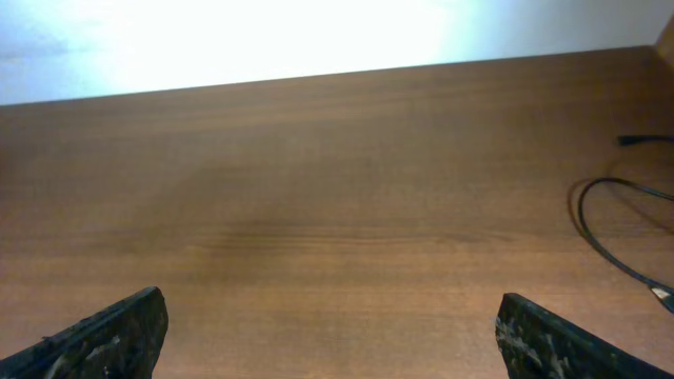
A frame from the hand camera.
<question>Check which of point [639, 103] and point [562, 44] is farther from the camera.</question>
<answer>point [562, 44]</answer>
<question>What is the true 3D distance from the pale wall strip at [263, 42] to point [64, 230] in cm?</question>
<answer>50.6 cm</answer>
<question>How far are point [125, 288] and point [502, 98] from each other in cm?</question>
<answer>71.7 cm</answer>
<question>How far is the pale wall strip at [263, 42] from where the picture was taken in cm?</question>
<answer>70.0 cm</answer>
